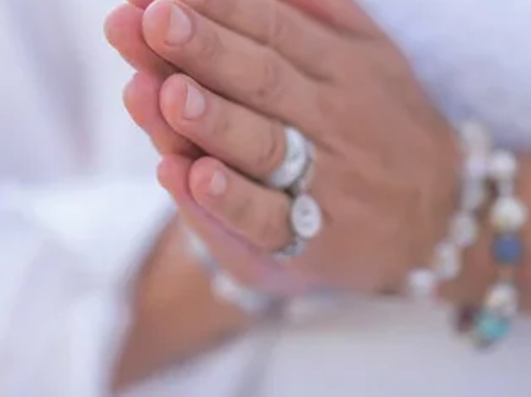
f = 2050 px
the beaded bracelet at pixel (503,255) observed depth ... 66.3 cm.
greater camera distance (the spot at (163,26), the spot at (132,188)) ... The spot at (132,188).
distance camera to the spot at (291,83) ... 60.9 cm.
